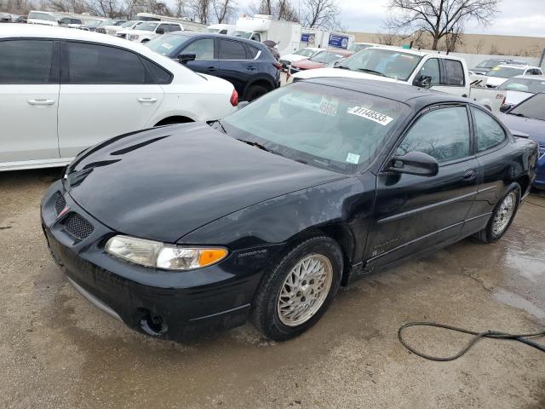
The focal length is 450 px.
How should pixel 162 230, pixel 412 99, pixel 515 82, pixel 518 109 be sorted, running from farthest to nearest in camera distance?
1. pixel 515 82
2. pixel 518 109
3. pixel 412 99
4. pixel 162 230

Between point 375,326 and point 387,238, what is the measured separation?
616 mm

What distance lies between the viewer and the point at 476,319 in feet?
11.1

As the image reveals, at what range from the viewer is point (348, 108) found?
11.2 feet

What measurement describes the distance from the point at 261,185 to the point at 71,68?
3002mm

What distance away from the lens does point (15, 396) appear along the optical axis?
87.5 inches

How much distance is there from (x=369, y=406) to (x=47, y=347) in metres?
1.81

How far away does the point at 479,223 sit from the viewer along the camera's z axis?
430cm

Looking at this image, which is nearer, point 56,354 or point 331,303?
point 56,354

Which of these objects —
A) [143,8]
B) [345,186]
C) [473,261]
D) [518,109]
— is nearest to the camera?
[345,186]

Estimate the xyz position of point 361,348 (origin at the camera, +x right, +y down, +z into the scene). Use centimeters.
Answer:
(56, 92, 288)

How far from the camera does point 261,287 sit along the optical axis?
2504 millimetres

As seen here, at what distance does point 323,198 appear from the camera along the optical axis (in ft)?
8.86

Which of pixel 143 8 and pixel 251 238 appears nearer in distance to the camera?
pixel 251 238

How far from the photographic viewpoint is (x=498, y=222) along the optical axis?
4.76 metres

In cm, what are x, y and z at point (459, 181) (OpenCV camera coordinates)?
(149, -18, 362)

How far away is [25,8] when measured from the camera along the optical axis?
68.9m

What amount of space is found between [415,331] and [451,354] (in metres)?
0.28

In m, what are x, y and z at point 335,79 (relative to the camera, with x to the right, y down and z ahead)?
(0.54, -1.08, 3.94)

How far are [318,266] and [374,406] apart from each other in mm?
839

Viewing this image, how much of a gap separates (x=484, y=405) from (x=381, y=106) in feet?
6.75

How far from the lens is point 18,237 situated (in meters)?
3.70

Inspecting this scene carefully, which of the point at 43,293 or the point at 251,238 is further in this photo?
the point at 43,293
